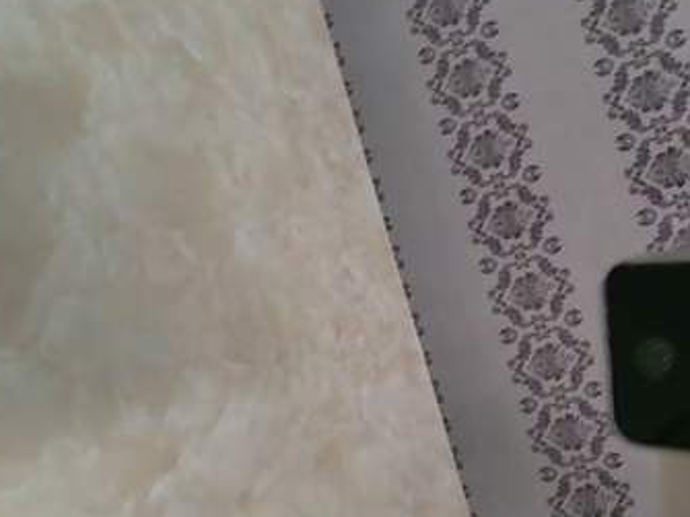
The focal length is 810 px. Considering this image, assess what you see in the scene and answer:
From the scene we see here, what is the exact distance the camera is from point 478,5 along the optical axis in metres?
0.660

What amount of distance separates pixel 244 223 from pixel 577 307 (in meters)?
0.302

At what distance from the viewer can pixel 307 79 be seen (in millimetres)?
576

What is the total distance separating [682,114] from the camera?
0.589 meters

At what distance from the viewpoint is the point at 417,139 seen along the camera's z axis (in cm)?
68.9

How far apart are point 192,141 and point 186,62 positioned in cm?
4.8

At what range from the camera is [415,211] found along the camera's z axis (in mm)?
692

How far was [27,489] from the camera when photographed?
0.288 metres

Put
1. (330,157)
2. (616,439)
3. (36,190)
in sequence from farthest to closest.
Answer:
(616,439)
(330,157)
(36,190)

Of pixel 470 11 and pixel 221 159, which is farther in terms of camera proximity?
pixel 470 11

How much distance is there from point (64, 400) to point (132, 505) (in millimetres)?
50

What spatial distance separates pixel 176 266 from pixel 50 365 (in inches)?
3.68

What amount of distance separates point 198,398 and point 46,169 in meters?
0.116

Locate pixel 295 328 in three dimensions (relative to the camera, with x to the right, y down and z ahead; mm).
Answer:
(-27, 40, 464)

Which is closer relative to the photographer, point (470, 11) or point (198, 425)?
point (198, 425)

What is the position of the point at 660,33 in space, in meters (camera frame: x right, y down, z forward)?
(0.234, -0.167, 0.595)

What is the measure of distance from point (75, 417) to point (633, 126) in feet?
1.515

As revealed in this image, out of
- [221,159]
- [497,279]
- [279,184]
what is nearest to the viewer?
[221,159]

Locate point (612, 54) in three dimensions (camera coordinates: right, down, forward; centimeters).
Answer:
(20.4, -15.5, 61.2)

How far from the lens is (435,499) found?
0.550m

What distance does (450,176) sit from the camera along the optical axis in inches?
26.62

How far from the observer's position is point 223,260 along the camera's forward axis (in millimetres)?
426

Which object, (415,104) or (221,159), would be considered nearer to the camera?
(221,159)
